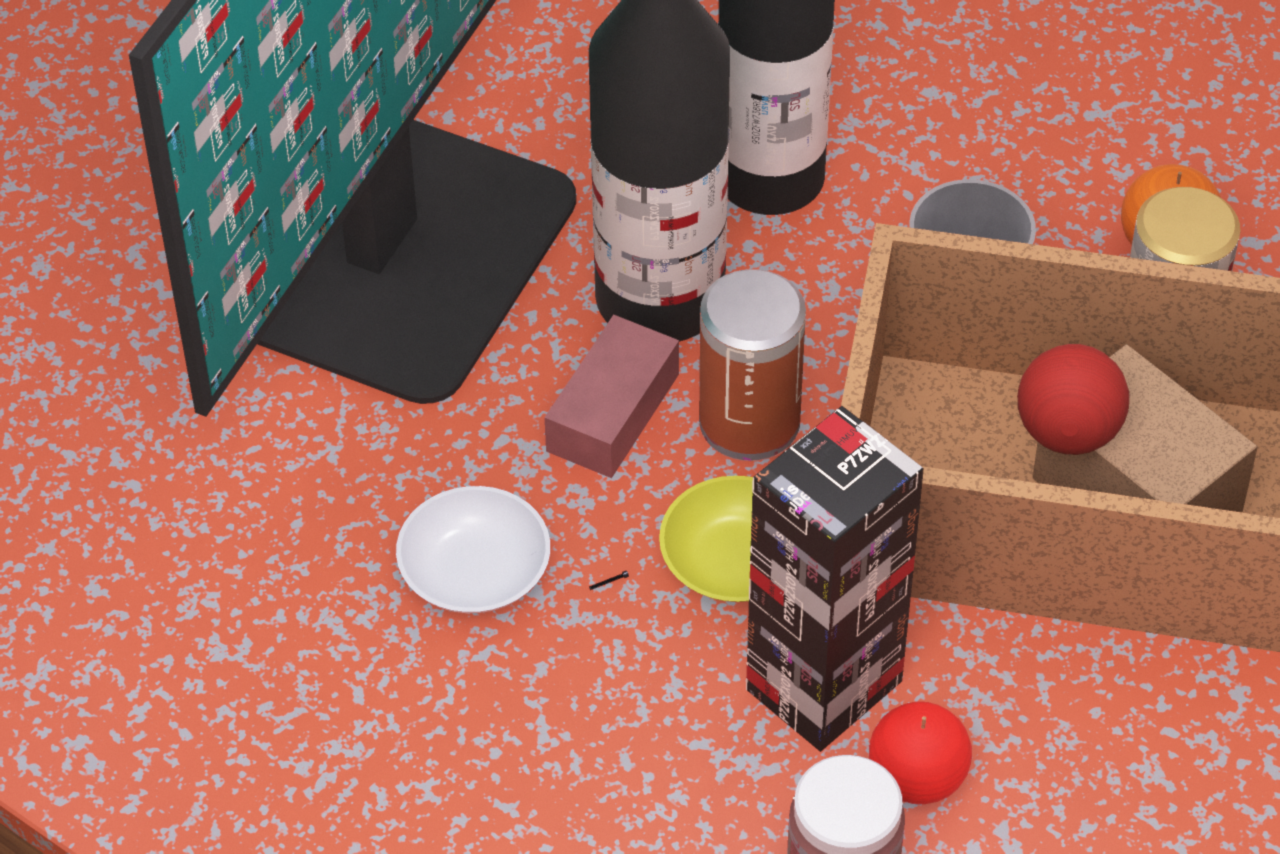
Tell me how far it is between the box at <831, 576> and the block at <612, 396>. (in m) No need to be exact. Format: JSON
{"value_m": 0.3}
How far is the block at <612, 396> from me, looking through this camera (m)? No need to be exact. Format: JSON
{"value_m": 2.1}
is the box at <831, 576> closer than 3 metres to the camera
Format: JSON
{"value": true}
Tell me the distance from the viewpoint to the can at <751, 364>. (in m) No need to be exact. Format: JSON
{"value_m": 2.1}
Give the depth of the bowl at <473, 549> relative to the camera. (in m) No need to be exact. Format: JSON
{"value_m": 2.1}
